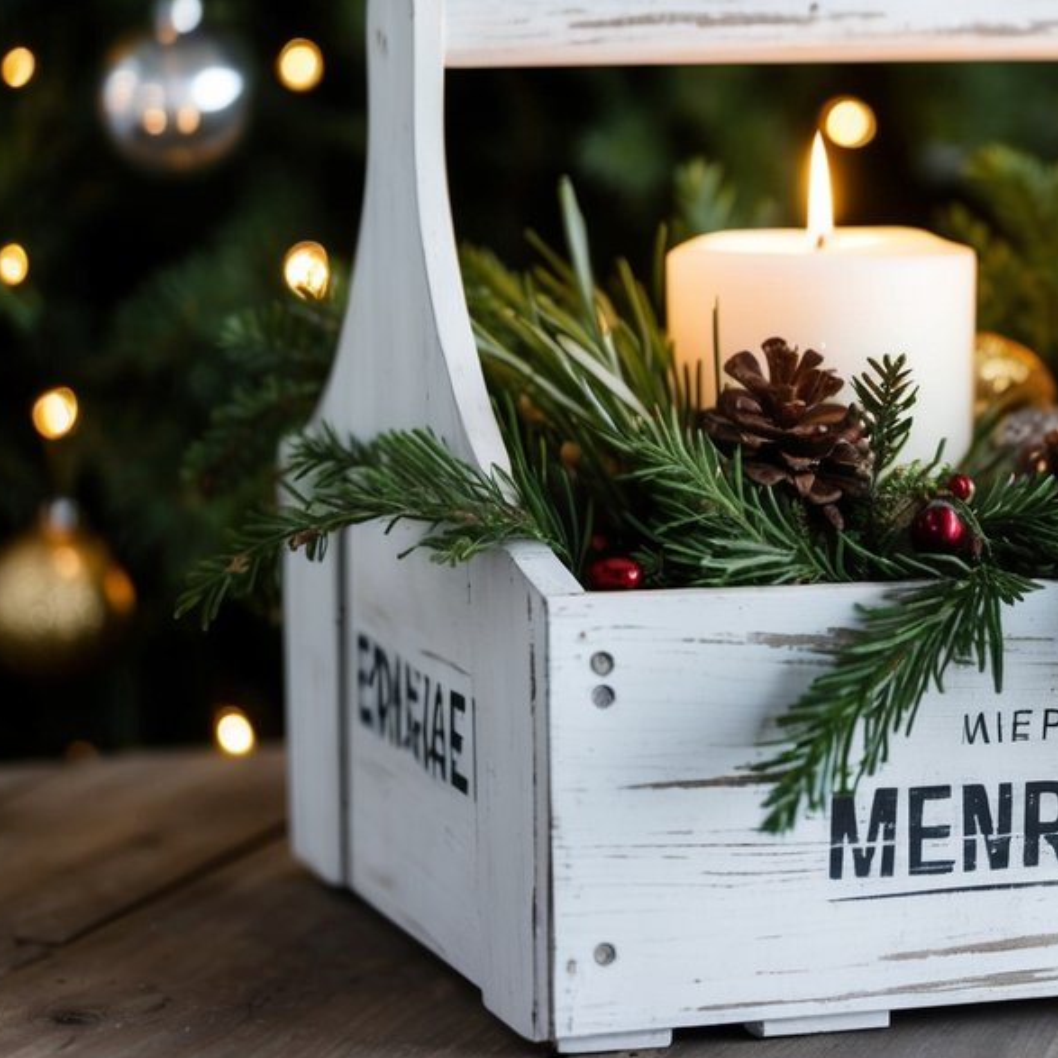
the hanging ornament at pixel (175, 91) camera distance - 128 cm
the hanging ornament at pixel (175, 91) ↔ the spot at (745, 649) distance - 55 cm
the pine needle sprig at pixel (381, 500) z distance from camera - 84 cm
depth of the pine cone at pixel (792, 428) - 84 cm
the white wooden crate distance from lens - 85 cm
